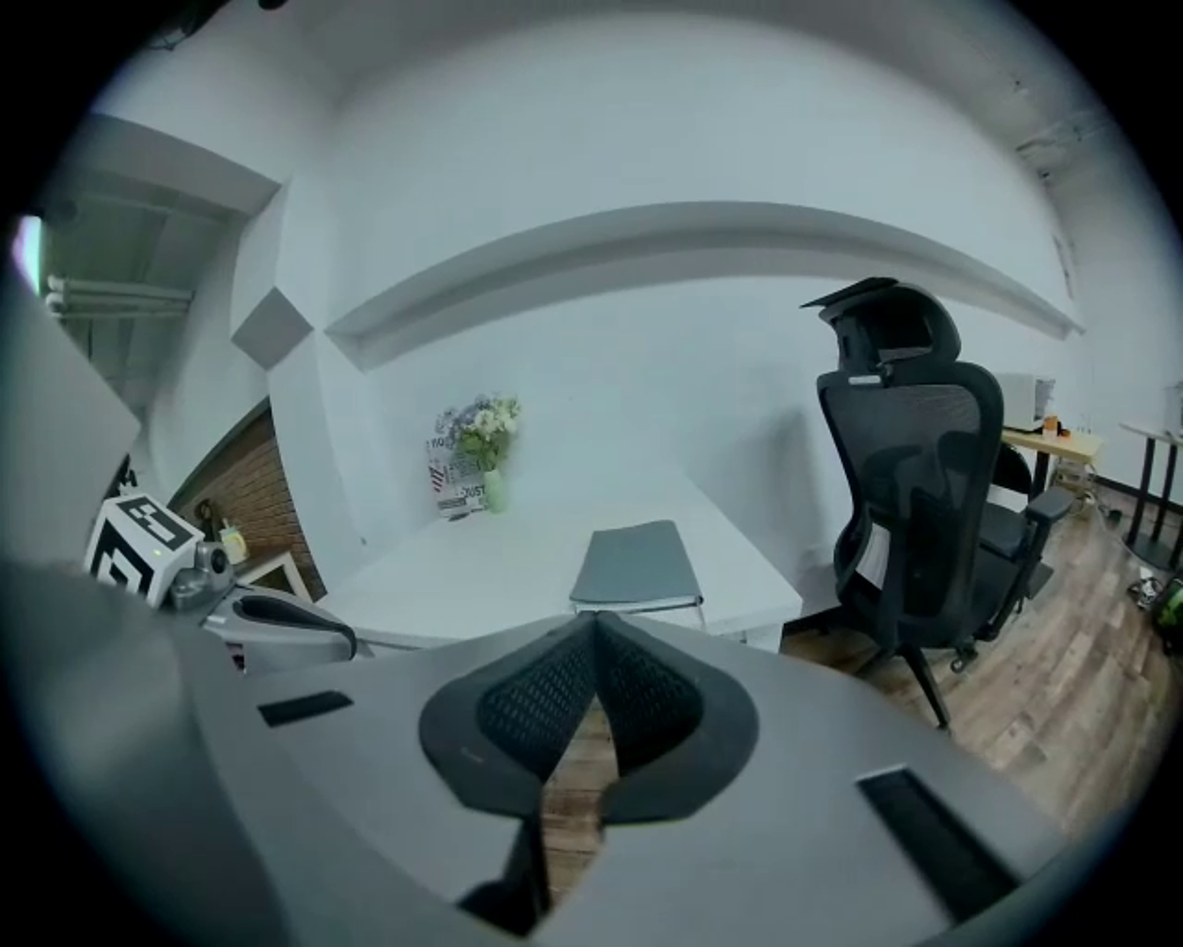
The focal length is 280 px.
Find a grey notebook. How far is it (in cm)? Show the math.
Pixel: (640, 566)
Endpoints: (580, 572), (690, 562)
Size in pixels = sqrt((690 - 580)**2 + (572 - 562)**2) = 110 px
True size ~ 15.7 cm
Distance = focal length * true size / size in pixels = 280 * 15.7 / 110 = 40.0 cm
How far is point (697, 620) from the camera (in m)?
0.269
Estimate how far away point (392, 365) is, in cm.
82.6
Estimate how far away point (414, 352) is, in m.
0.810
